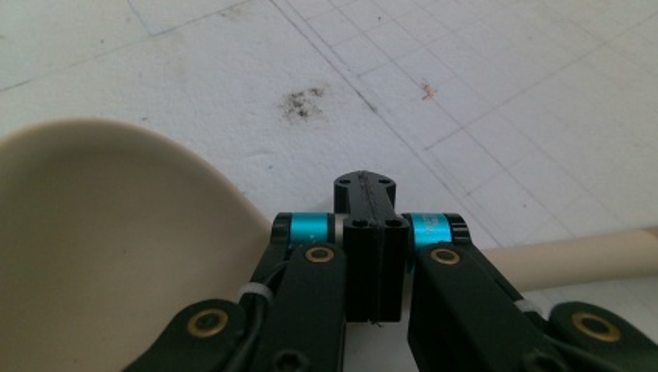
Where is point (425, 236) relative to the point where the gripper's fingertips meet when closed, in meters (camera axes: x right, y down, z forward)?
(0.013, 0.004, -0.034)

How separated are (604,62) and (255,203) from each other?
178mm

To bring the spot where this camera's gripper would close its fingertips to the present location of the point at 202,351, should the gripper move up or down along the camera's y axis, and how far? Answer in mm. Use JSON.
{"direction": "down", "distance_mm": 17}

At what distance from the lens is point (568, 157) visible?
0.442 ft

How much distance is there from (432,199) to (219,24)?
0.14 m

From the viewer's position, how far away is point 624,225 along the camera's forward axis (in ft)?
0.40

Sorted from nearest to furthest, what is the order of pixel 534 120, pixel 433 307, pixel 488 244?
1. pixel 433 307
2. pixel 488 244
3. pixel 534 120

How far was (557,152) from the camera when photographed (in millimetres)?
136

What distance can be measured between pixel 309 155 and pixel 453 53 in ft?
0.30

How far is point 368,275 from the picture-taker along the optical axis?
77mm

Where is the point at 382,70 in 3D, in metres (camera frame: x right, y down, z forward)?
(0.025, -0.054, 0.157)

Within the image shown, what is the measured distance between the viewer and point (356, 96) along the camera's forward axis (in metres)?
0.15

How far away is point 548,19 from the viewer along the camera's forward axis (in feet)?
0.58

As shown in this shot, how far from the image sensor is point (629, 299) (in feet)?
0.35

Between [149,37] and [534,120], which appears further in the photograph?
[149,37]

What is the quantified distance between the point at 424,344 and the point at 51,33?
0.699 feet

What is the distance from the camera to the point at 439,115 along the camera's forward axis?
14.5 centimetres

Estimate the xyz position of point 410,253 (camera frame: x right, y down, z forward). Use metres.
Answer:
(0.019, 0.016, 0.079)

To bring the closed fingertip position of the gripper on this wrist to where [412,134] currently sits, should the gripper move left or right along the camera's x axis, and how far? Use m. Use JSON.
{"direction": "right", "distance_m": 0.025}

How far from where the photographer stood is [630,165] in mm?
133

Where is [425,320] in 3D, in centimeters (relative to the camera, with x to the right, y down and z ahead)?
(1.9, 2.7, 6.7)

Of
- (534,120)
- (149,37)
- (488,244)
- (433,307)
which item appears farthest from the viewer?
(149,37)

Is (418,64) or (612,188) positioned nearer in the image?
(612,188)

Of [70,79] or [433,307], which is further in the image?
[70,79]

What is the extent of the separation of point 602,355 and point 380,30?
16.1cm

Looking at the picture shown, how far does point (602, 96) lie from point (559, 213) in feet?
0.23

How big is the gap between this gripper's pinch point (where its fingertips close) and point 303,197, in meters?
0.02
